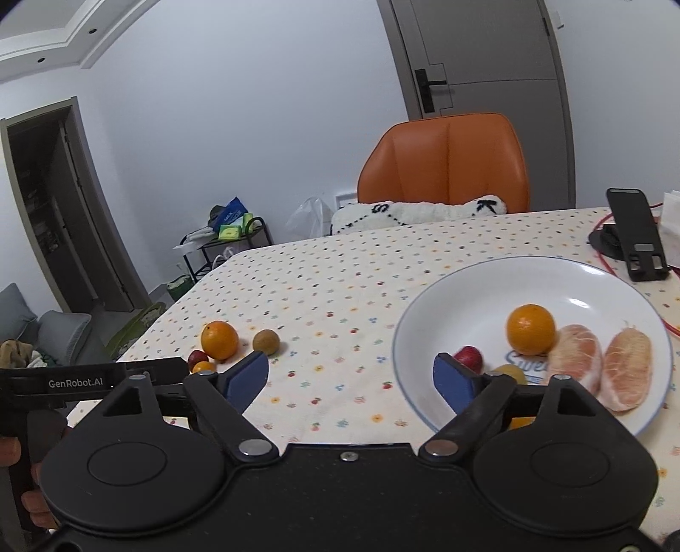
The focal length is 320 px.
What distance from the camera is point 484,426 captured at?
0.064m

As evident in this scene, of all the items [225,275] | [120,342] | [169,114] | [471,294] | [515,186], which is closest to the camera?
[471,294]

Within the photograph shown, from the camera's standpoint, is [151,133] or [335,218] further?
[151,133]

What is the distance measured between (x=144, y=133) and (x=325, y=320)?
2.398m

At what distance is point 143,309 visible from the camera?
2382 millimetres

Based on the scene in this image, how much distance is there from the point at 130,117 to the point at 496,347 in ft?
8.839

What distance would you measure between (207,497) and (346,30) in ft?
5.955

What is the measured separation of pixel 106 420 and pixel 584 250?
1.432 feet

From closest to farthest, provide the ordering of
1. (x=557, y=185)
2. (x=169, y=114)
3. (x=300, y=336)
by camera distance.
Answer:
(x=300, y=336) < (x=557, y=185) < (x=169, y=114)

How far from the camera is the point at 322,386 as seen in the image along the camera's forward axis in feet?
0.807

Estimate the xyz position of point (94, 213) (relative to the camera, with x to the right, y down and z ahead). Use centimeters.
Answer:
(-214.8, -57.0, 199.0)

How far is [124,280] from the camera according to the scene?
2.311 meters

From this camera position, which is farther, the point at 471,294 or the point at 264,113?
the point at 264,113

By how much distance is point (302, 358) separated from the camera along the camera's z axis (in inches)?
11.22

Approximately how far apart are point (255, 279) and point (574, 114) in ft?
5.432

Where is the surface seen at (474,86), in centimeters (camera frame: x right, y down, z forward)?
(62.0, -97.2, 128.2)

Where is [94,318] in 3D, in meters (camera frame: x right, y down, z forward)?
(-2.738, 0.401, 2.580)

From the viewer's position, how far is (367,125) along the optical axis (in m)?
1.532

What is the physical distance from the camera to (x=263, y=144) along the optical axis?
1707mm

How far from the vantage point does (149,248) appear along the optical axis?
236.1cm

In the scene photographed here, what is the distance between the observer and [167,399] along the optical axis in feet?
0.256

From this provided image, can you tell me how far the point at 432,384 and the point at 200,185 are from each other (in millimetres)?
2171

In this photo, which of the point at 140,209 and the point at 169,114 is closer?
the point at 169,114
